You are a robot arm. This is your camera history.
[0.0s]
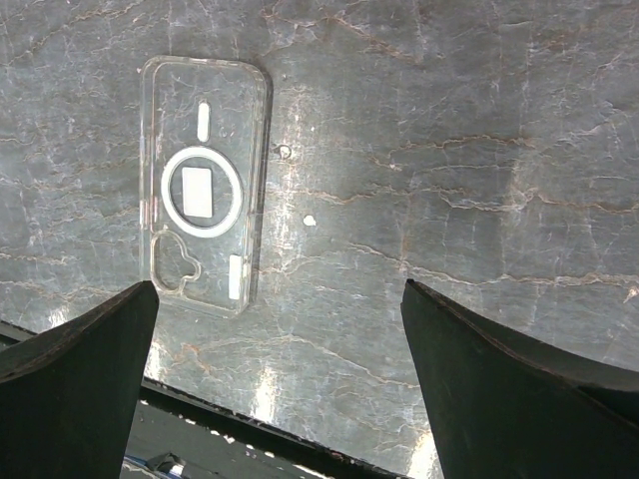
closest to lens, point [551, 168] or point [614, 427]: Point [614, 427]
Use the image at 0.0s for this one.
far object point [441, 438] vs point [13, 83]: Point [13, 83]
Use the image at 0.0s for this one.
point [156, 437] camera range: 33.1 centimeters
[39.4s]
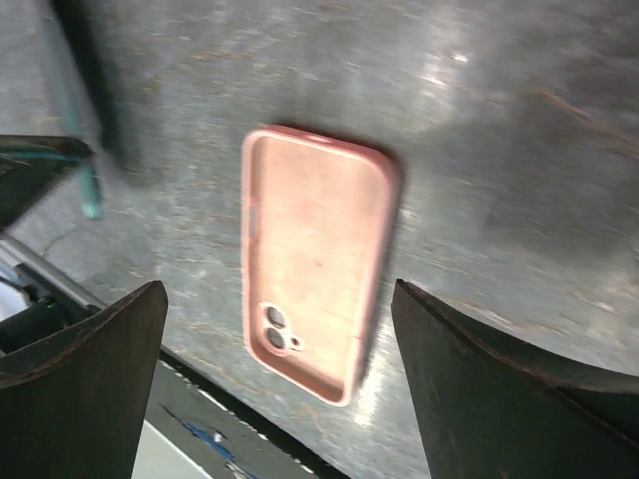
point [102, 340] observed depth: 9.3 centimeters
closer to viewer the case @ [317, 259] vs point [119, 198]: The case @ [317, 259]
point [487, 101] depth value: 15.4 centimeters
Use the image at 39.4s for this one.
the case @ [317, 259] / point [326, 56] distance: 9.8 centimeters
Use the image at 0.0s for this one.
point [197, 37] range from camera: 23.3 centimeters
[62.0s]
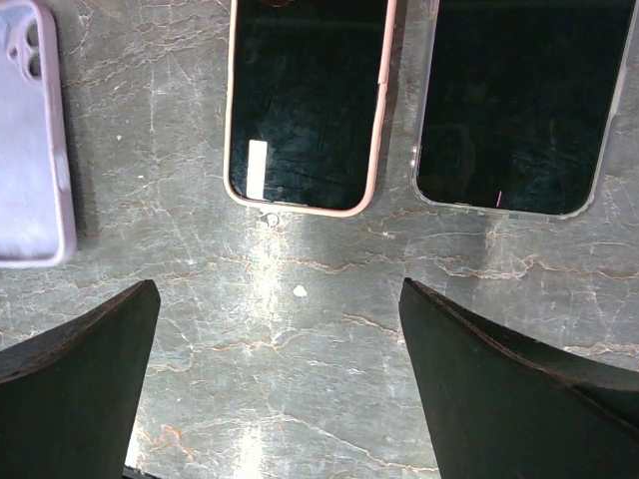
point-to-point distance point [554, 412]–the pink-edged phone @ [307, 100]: 16.7 centimeters
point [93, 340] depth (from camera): 9.5 centimeters
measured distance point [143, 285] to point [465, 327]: 9.5 centimeters
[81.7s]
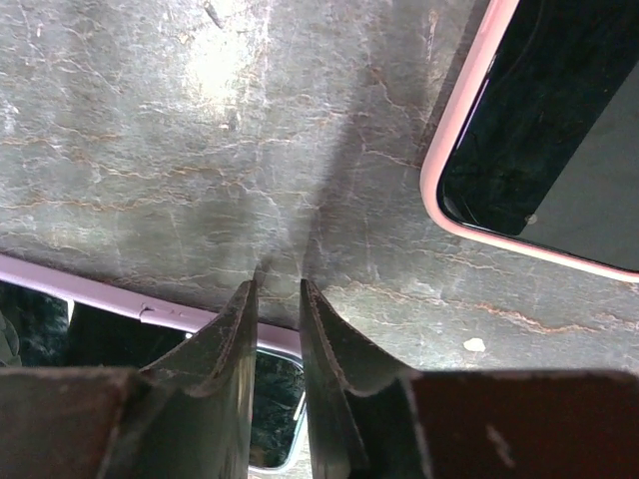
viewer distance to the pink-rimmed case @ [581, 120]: 10.5 centimeters
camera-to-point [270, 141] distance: 12.8 centimeters
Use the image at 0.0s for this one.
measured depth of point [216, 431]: 31.1 centimeters
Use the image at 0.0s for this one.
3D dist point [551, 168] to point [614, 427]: 17.2 centimeters
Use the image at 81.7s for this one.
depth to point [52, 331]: 16.6 centimeters
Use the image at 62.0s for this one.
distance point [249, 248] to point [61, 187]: 12.0 centimeters
